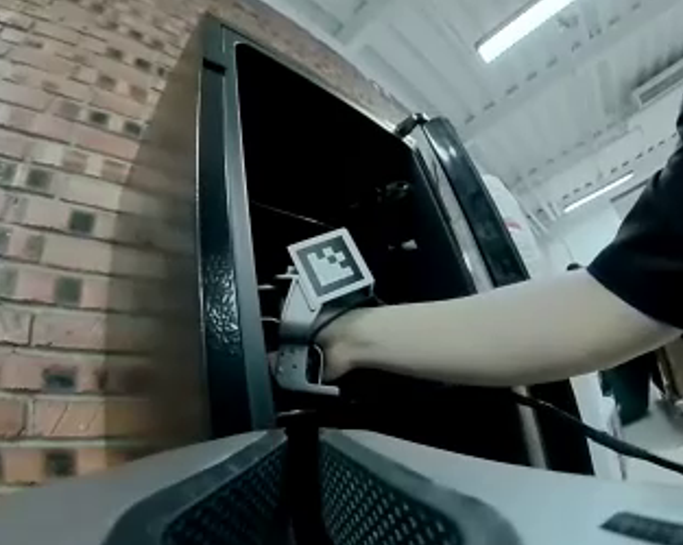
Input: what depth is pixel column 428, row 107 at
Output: 271.0 centimetres
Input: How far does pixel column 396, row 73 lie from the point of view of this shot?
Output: 230.3 centimetres
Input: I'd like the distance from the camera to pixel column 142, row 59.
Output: 62.4 centimetres
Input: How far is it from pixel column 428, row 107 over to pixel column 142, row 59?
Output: 261.8 centimetres
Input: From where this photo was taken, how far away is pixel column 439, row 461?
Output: 8.5 centimetres
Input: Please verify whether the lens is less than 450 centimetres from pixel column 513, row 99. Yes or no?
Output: yes
